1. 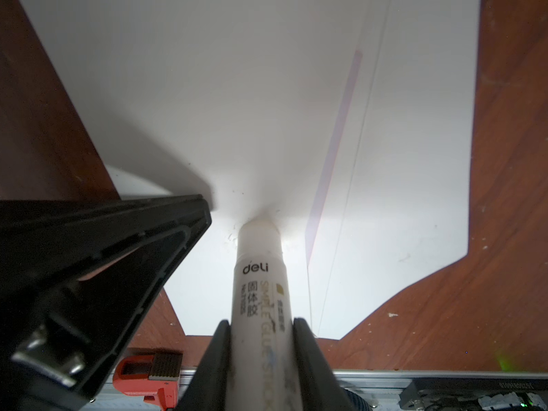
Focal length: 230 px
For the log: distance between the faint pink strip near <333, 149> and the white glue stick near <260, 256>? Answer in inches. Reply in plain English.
I get 2.1 inches.
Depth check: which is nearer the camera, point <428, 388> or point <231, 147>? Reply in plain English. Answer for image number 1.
I'd say point <231, 147>.
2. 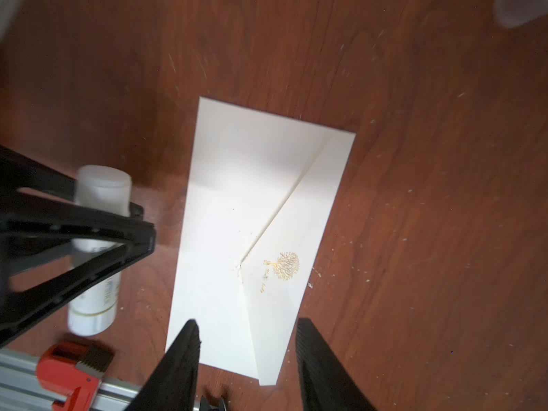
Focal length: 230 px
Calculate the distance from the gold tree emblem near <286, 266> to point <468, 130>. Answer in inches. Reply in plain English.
6.1 inches
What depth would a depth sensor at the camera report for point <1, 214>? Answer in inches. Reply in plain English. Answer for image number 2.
About 2.6 inches from the camera.
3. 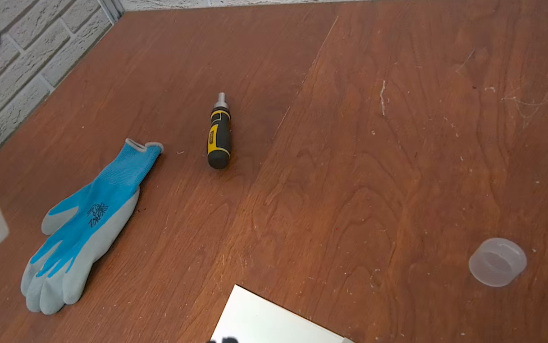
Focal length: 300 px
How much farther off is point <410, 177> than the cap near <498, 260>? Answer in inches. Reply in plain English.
2.7 inches behind.
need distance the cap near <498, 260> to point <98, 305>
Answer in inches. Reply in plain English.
Looks like 13.9 inches.
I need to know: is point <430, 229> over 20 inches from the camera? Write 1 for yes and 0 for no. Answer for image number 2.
0
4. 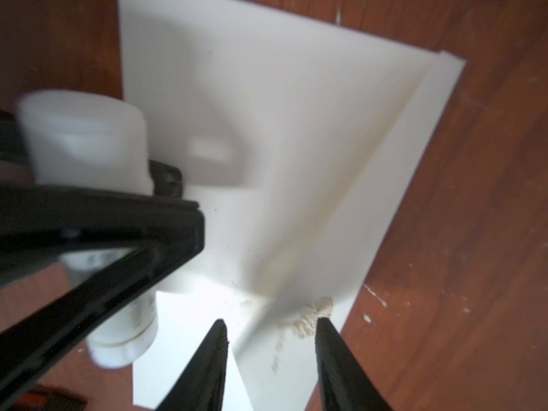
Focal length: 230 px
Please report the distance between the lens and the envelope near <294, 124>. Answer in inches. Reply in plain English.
That's 3.2 inches.
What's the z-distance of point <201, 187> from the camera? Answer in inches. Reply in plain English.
3.7 inches or so.
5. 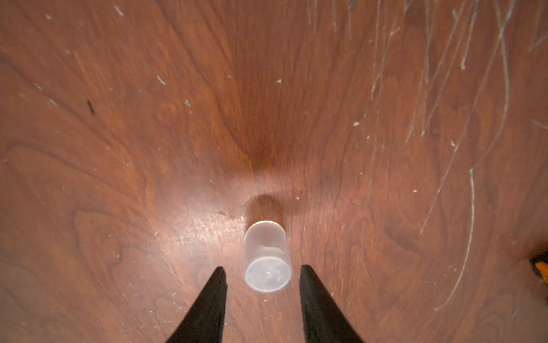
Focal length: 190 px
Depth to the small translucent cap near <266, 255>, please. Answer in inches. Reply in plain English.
I'd estimate 3.8 inches.
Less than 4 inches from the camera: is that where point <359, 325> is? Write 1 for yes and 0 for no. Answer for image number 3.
0
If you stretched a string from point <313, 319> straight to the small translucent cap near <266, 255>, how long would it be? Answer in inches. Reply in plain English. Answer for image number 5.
Estimated: 1.2 inches.
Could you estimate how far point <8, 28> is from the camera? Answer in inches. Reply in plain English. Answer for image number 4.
Roughly 3.0 inches.
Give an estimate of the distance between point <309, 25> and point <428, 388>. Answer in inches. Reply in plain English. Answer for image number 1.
Around 13.1 inches, point to point.
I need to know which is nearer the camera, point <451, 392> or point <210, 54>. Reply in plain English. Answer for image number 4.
Looks like point <210, 54>.
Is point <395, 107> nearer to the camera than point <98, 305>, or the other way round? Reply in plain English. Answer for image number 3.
It looks like point <98, 305> is nearer.
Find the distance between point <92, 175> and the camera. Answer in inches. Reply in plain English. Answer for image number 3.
16.0 inches or so.
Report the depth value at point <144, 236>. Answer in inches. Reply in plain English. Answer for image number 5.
About 4.4 inches.
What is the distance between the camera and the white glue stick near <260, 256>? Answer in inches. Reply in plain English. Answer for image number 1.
Depth: 4.1 inches.
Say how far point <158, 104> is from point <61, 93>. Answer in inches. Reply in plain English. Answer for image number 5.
It's about 1.7 inches.
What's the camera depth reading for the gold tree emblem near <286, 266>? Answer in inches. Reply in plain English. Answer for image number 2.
Around 7.6 inches.
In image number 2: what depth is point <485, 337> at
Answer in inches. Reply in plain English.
I'd say 8.7 inches.
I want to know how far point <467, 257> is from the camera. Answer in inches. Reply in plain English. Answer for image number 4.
About 4.0 inches from the camera.
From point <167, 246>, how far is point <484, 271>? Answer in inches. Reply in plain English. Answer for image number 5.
That's roughly 8.6 inches.
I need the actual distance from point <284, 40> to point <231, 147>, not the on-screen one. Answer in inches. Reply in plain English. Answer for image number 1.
Roughly 1.6 inches in a straight line.
